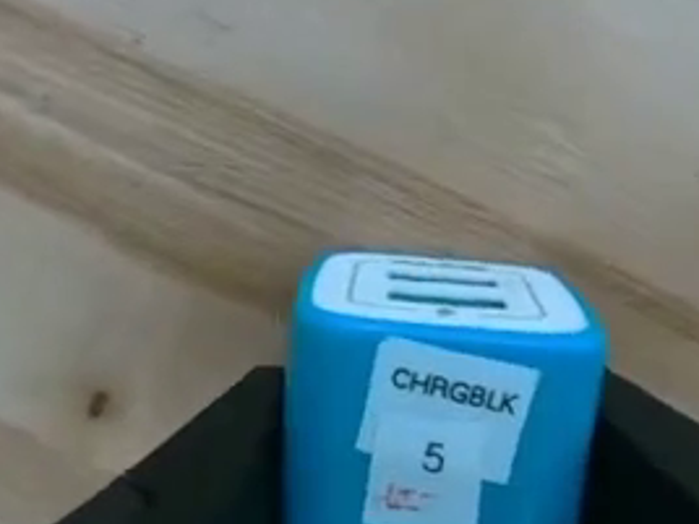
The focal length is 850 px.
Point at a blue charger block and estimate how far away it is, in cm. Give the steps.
Location: (449, 350)
Edge pixels: (284, 452), (582, 483)
Size in the image = sqrt((582 - 284)^2 + (483 - 452)^2) = 300 px
Real size ≈ 3.1 cm
Depth = focal length * real size / size in the image = 850 * 3.1 / 300 = 8.8 cm
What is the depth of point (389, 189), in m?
0.11
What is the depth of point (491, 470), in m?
0.09
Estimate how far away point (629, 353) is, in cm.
11.2
